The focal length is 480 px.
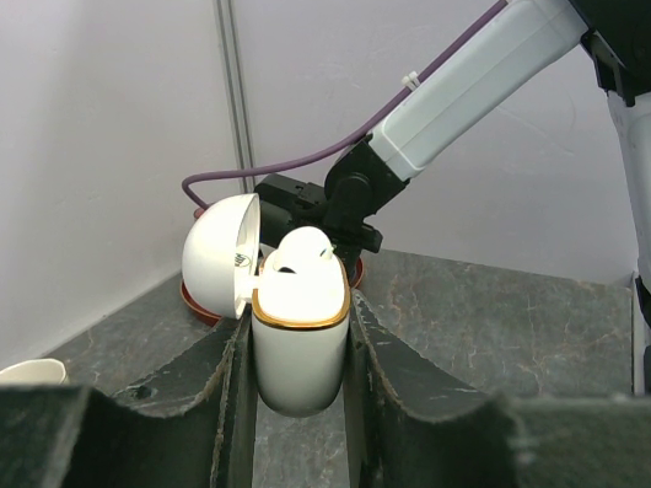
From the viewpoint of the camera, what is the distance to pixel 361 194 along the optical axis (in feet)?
1.388

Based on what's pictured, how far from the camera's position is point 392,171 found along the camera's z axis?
41.7 cm

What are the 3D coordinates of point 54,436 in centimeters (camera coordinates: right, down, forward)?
(-1.8, 1.3, 3.2)

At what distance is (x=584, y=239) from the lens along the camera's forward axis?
30.16 inches

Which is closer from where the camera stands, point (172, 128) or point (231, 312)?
point (231, 312)

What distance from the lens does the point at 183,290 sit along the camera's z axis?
78.1 centimetres

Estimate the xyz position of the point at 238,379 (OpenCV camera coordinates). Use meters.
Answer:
(-0.016, 0.025, 0.088)

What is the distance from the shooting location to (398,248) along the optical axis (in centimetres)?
93.5

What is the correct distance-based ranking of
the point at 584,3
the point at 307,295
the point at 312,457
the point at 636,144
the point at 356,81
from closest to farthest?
the point at 307,295 < the point at 584,3 < the point at 636,144 < the point at 312,457 < the point at 356,81

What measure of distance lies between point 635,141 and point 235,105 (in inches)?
30.08

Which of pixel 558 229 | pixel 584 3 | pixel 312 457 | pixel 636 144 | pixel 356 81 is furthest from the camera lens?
pixel 356 81

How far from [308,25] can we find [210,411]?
88.6cm

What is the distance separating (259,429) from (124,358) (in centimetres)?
24.5

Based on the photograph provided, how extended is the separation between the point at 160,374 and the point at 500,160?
30.57 inches

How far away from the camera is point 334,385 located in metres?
0.110

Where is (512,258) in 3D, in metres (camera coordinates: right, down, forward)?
(0.320, 0.025, 0.832)

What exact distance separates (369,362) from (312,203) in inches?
14.72

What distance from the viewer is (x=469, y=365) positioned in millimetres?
588

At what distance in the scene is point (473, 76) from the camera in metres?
0.382

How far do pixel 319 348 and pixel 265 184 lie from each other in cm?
37.6

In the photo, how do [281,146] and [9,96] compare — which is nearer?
[9,96]

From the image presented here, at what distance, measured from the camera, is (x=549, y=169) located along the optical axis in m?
0.750

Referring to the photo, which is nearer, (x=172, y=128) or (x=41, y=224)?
(x=41, y=224)
